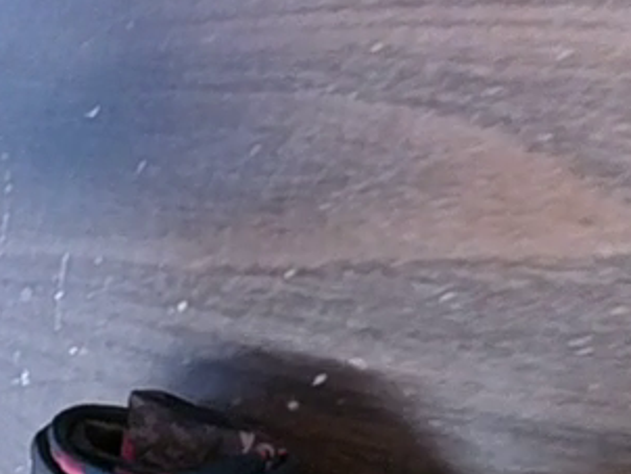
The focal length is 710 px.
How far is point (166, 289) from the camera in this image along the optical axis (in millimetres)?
138

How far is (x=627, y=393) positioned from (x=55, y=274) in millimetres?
133

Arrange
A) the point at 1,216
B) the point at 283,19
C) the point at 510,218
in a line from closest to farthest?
the point at 510,218 → the point at 283,19 → the point at 1,216

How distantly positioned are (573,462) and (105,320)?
0.339 feet

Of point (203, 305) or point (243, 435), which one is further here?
point (203, 305)

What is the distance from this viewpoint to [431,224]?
0.103 meters

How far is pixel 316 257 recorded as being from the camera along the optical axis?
115mm

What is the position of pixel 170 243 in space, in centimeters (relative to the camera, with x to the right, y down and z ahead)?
(-2.9, 0.1, 13.9)

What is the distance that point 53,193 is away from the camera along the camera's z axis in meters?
0.171

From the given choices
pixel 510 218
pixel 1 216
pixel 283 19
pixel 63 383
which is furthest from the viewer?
pixel 1 216

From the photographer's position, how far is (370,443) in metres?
0.104

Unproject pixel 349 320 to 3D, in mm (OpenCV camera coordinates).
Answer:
(5, 13, 110)

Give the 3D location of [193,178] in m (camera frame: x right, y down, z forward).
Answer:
(-0.024, -0.011, 0.137)

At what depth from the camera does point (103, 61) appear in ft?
0.540

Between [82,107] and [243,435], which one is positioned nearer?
[243,435]

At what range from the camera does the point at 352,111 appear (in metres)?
0.115

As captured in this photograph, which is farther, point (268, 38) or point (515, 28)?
point (268, 38)

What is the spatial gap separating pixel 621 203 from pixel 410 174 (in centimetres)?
3.3

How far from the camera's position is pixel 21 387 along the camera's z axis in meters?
0.170

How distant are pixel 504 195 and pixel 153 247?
0.247ft

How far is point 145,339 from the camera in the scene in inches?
5.51

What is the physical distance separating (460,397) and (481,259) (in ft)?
0.063
